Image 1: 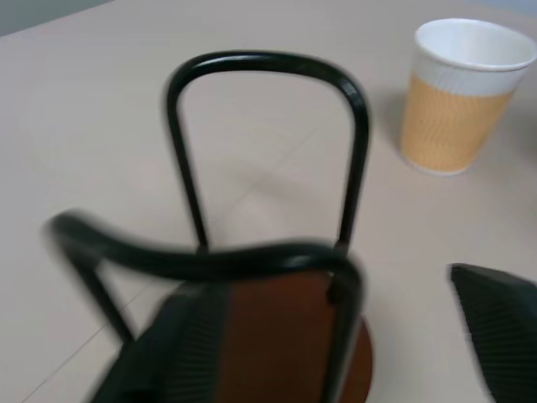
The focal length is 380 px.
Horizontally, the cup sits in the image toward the right.
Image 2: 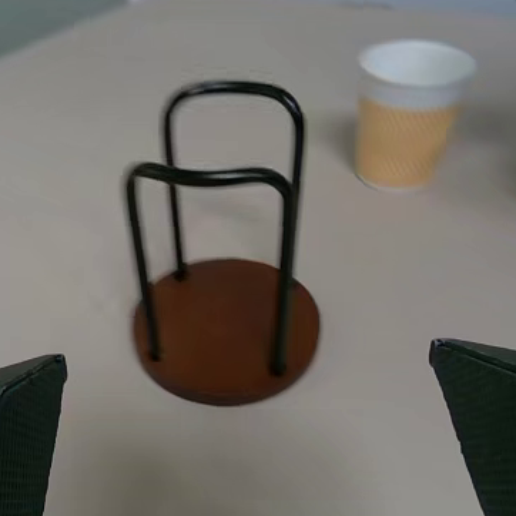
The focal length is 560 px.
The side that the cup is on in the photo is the right.
